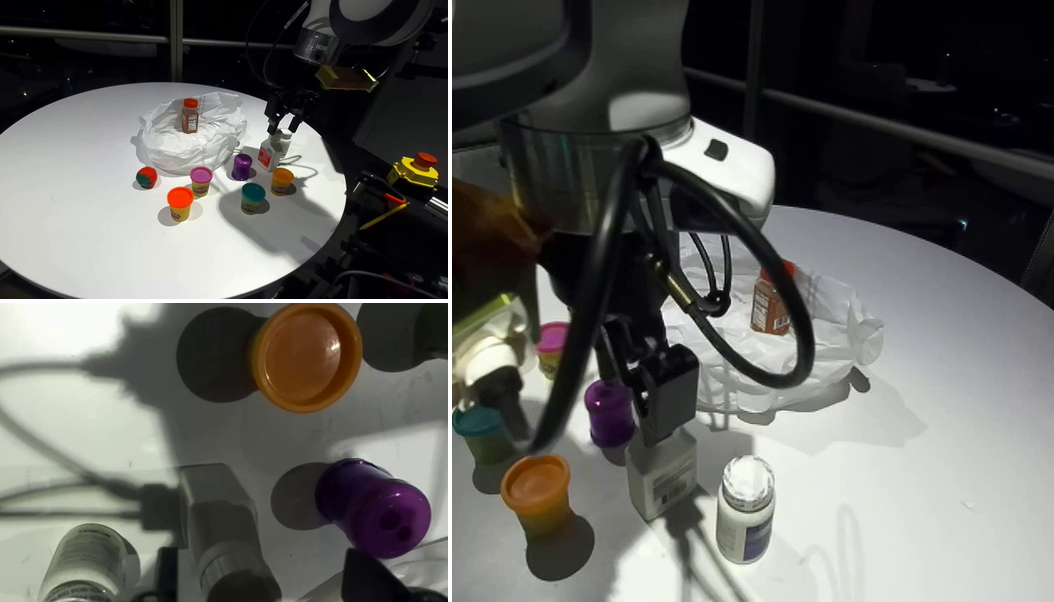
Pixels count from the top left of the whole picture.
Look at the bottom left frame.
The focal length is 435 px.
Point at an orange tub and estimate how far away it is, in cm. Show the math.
Pixel: (306, 356)
Opposite edges: (269, 318), (344, 393)
Apparent size = √((344 − 269)² + (393 − 318)²) = 106 px
True size ≈ 5.1 cm
Depth = focal length × true size / apparent size = 435 × 5.1 / 106 = 20.9 cm
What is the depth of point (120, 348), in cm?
24.6
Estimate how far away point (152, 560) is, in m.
0.30
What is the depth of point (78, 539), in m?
0.26
